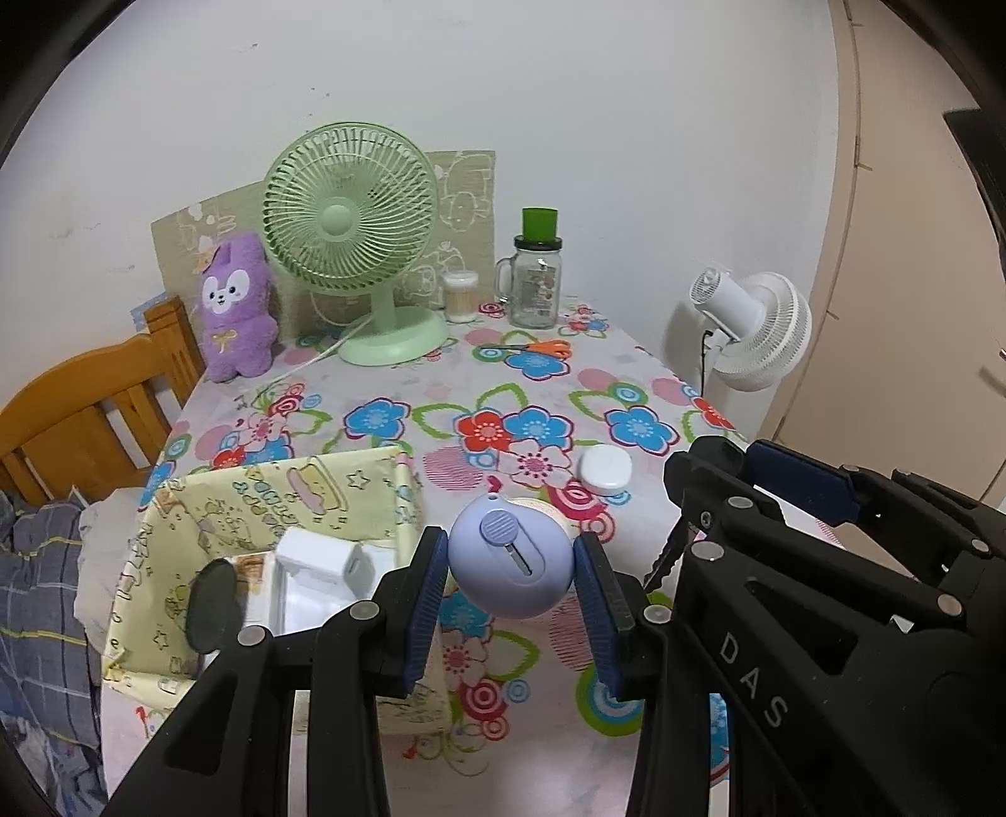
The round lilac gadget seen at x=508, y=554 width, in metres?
Somewhere near 0.040 m.
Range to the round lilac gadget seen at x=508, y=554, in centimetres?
Its depth is about 11.3 cm.
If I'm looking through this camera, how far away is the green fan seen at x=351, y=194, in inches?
Looks like 12.7 in.
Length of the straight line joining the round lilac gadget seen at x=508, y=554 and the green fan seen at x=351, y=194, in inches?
Approximately 15.6 in.
